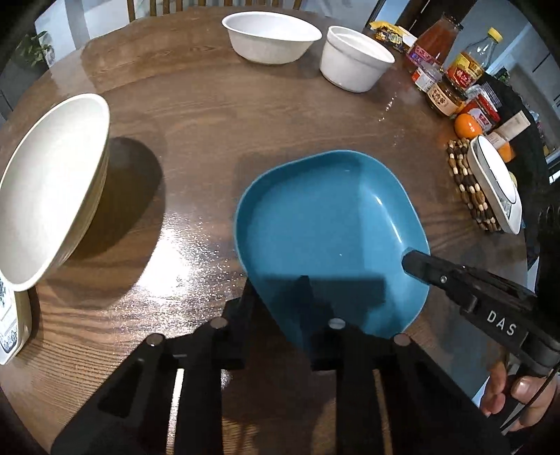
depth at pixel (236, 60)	0.191 meters
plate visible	yes
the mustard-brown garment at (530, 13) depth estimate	no mustard-brown garment in this image
